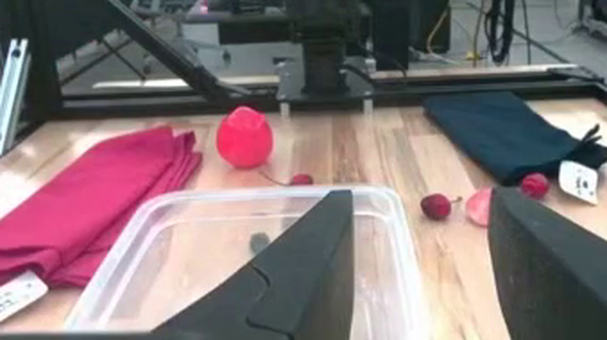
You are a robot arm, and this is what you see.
Along the image's horizontal axis, which side of the jaws does the pink berry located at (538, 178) fall on?
Answer: right
Moving 70 cm along the pointing direction, do the gripper's fingertips undershoot the pink berry? Return a boolean.
Answer: false
